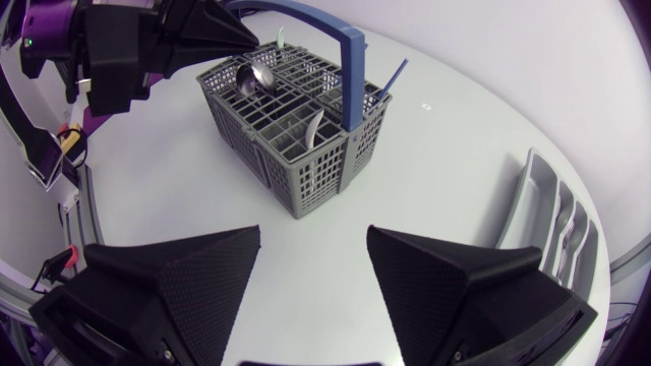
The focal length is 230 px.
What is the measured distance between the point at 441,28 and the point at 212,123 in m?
0.639

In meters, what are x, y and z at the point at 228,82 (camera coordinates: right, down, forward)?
(-0.110, -0.111, 0.260)

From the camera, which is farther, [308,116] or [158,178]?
[158,178]

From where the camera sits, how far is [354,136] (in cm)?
21.9

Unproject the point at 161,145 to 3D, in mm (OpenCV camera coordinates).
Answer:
(-289, -48, 360)

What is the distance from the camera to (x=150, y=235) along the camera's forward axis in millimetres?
262

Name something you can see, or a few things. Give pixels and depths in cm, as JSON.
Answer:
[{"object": "basket", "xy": [295, 121], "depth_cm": 21.4}, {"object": "metal spoon", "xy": [258, 74], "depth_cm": 20.9}, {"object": "blue handle", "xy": [350, 61], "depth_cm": 15.3}]

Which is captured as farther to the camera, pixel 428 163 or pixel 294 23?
pixel 294 23

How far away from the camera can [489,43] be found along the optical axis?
41.0cm

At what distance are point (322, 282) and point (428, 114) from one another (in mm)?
357

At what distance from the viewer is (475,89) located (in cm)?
47.5

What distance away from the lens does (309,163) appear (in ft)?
0.663

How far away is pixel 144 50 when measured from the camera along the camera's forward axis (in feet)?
0.343

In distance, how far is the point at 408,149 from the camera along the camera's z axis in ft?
1.151

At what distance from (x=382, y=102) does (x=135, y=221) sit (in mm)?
384

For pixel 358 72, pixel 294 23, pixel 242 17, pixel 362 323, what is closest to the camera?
pixel 358 72

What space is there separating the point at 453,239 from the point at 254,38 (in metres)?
0.325

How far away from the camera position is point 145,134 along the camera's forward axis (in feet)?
1.247
